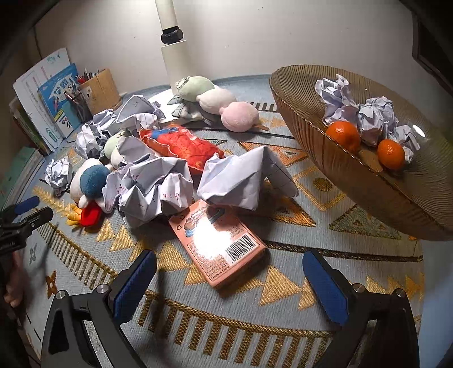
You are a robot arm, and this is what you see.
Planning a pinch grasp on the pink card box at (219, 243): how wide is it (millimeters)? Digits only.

39

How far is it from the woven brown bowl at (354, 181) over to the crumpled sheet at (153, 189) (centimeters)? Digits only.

12.5

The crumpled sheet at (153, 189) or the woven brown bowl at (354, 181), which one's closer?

woven brown bowl

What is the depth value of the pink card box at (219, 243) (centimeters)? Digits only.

10.4

